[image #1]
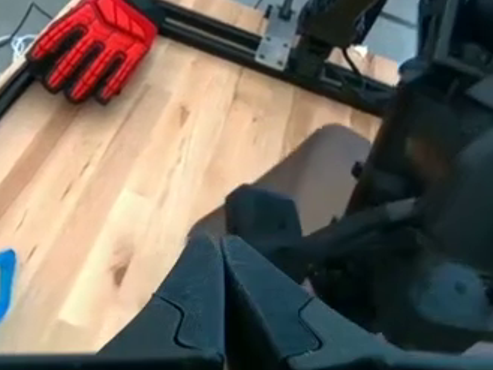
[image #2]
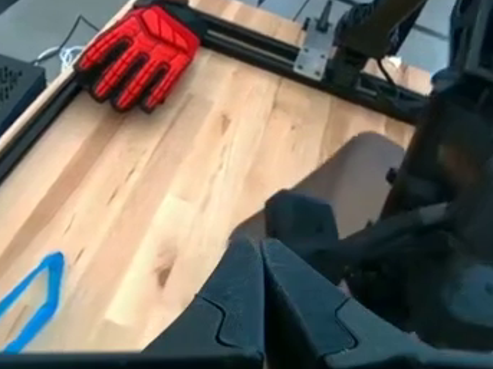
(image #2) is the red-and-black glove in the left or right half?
left
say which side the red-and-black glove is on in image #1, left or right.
left
